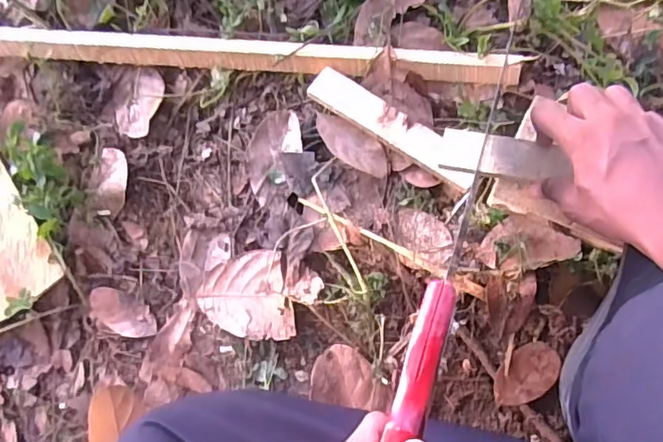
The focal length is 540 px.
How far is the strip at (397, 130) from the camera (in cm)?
51.0
